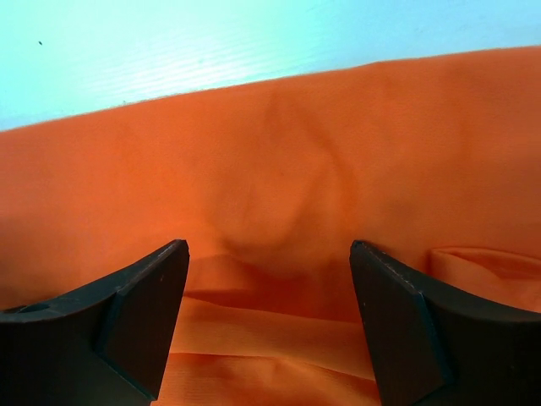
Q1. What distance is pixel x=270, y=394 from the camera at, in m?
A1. Around 0.15m.

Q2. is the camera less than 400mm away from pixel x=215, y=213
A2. Yes.

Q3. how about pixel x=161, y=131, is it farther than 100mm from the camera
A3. Yes.

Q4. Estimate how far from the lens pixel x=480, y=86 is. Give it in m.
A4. Around 0.12m.

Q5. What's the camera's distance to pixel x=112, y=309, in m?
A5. Around 0.08m.

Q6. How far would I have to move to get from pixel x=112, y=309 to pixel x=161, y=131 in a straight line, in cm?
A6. Around 11cm.

